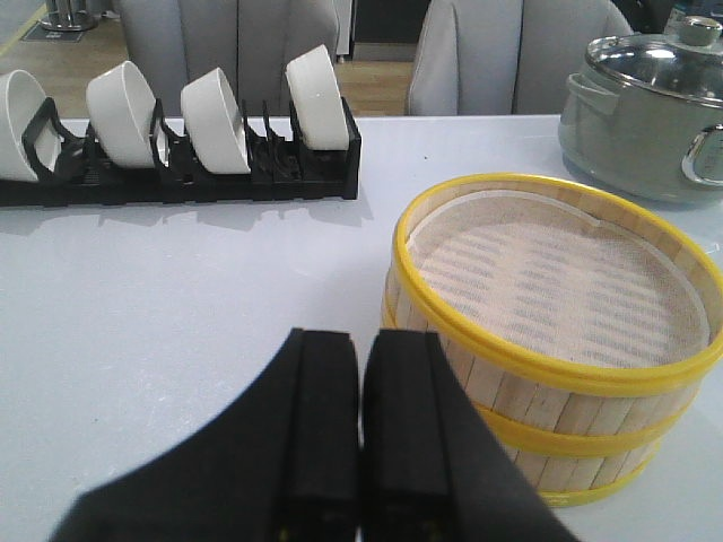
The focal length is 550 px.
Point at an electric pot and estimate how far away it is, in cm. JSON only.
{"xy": [641, 123], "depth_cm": 64.1}
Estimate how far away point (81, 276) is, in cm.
50.7
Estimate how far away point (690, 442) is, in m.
0.41
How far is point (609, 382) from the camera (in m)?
0.29
